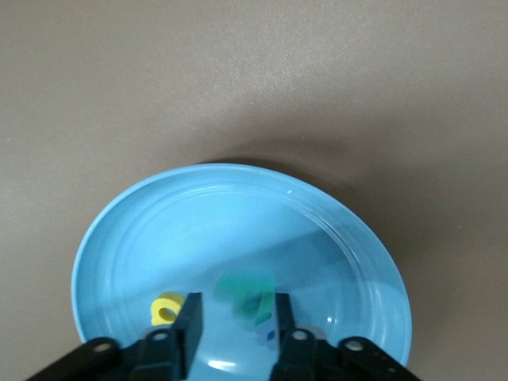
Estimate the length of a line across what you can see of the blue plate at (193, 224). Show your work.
Physical size: about 17.9 cm
Opposite edges: (72, 275), (396, 268)
Size in pixels = sqrt((396 - 72)^2 + (275 - 268)^2) = 324 px
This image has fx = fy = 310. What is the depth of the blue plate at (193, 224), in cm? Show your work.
Depth = focal length * physical size / size in pixels = 310 * 17.9 / 324 = 17.1 cm
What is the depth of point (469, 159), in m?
0.160
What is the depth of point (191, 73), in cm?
16.4
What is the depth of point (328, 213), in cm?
15.5
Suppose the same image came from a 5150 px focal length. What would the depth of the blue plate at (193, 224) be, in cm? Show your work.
Depth = focal length * physical size / size in pixels = 5150 * 17.9 / 324 = 284.5 cm
